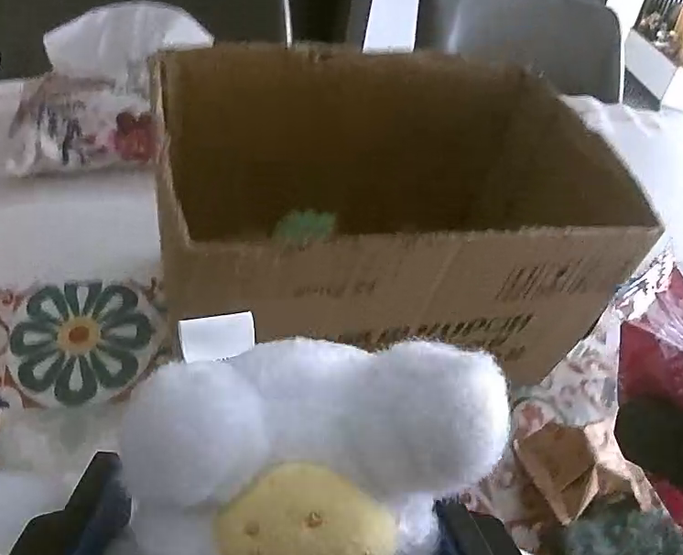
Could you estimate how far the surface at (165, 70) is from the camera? 10.6 inches.
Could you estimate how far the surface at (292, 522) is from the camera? 2.9 inches.
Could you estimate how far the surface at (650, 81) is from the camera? 92.1 inches.
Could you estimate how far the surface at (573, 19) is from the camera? 28.3 inches.
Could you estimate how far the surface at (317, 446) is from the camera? 3.2 inches.
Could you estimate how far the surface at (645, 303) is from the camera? 5.2 inches.
